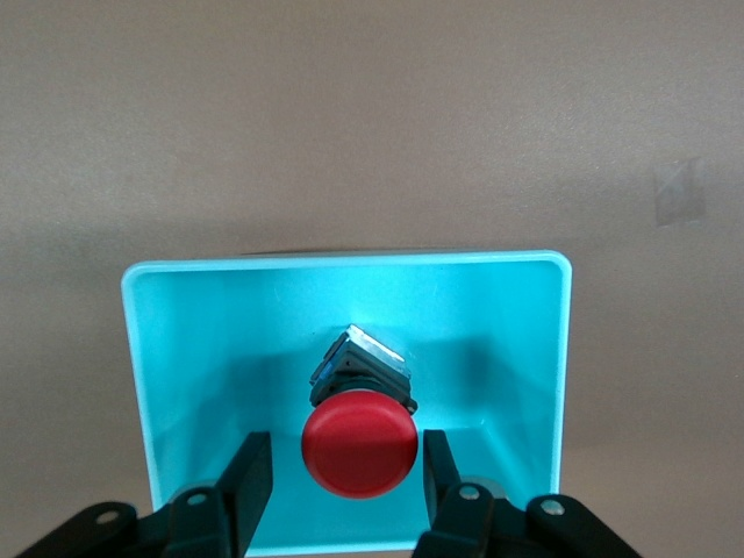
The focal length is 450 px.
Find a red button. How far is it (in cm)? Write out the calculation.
Position in the image: (360, 438)
Endpoints: (302, 444), (417, 444)
Size in the image = 417 - 302 = 115 px
True size: about 3.8 cm
Distance from the camera = focal length * true size / size in the image = 450 * 3.8 / 115 = 14.9 cm
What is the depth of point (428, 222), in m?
0.21
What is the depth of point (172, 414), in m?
0.16
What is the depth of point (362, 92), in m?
0.20
